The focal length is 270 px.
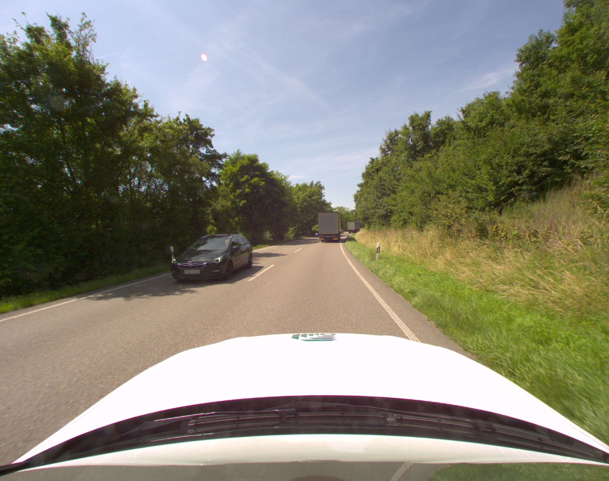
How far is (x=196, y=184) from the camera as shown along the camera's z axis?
1679 cm

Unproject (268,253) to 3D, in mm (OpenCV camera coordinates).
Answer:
(-2470, 917, 19217)

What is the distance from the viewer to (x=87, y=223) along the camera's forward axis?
1054cm

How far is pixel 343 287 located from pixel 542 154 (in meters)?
10.3

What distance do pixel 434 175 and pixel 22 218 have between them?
60.3 ft

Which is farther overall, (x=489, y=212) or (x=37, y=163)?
(x=489, y=212)

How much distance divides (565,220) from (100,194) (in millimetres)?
16363

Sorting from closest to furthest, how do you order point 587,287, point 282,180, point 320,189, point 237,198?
point 587,287 → point 237,198 → point 282,180 → point 320,189

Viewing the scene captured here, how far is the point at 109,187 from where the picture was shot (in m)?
10.5

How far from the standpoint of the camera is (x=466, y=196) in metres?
12.8

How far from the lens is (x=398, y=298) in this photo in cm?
616

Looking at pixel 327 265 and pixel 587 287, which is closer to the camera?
pixel 587 287

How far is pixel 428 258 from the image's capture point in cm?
1047

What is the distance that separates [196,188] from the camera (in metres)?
16.7

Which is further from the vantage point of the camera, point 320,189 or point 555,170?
point 320,189

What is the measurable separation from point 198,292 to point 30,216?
7.78m

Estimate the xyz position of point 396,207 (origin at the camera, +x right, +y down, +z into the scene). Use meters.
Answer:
(8.60, -3.07, 24.97)

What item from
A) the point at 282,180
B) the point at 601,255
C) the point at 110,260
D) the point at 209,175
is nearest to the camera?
the point at 601,255

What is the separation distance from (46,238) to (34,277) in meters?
1.36

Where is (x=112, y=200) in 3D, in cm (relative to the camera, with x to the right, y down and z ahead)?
(-804, -167, 1158)

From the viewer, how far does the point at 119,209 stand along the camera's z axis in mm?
12083

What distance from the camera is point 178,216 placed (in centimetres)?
1663

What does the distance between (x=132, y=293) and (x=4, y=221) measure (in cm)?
441
